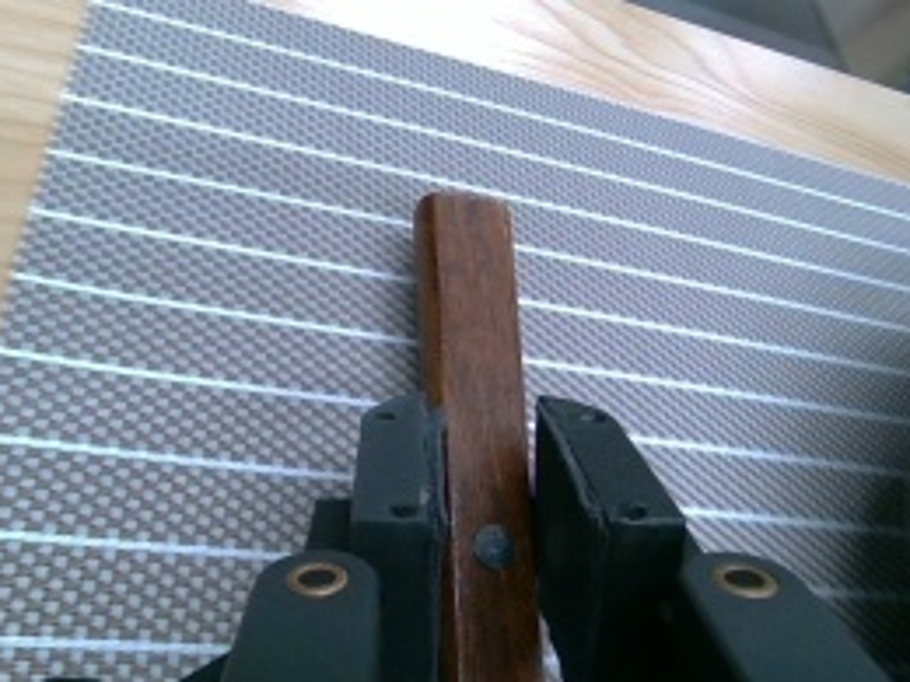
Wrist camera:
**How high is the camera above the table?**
The camera is at 10.4cm.

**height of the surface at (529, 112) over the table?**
It's 0.0cm up.

